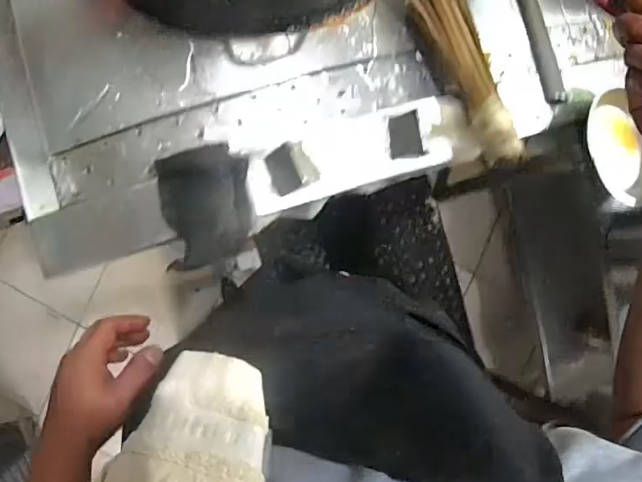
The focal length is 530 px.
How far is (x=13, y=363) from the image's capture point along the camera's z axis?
1.159 metres

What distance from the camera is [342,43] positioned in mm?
670

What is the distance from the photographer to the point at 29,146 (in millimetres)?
587

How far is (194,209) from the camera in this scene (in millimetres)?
582

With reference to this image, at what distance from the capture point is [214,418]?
219 mm

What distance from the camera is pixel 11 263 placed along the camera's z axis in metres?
1.170

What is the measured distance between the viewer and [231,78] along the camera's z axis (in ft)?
2.124

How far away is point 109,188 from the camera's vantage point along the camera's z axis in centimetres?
61.9

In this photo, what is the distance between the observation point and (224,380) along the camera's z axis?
228 mm
